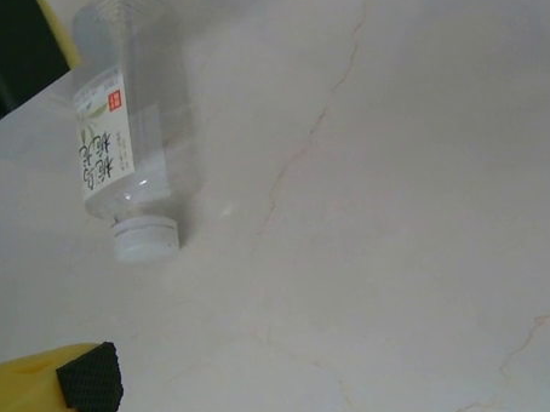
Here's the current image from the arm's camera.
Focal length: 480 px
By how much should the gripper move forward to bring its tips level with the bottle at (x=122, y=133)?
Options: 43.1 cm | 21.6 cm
21.6 cm
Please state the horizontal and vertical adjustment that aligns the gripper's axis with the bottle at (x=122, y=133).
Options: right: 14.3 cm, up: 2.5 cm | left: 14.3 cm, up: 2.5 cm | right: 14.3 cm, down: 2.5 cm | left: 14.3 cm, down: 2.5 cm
left: 14.3 cm, down: 2.5 cm
